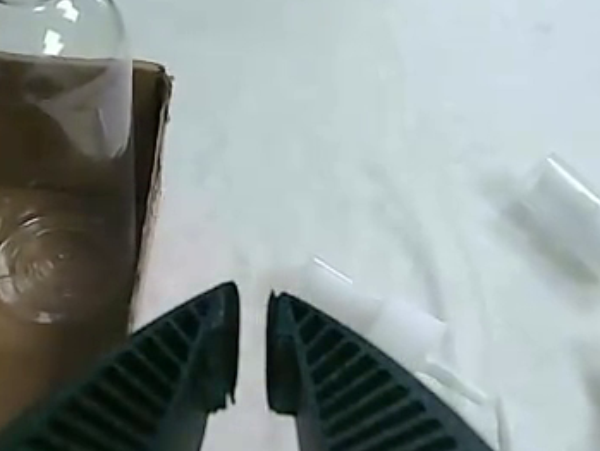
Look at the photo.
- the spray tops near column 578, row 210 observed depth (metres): 0.246
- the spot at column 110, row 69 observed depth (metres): 0.158
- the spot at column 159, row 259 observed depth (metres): 0.232
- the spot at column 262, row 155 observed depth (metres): 0.265
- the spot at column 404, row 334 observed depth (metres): 0.205
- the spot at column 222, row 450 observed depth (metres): 0.198
